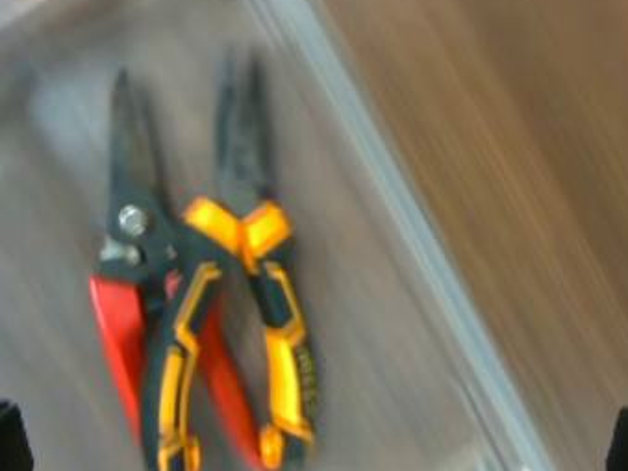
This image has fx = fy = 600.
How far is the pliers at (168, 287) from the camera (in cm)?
23.0
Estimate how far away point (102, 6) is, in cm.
23.7
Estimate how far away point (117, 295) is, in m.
0.231
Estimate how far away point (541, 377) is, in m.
0.245
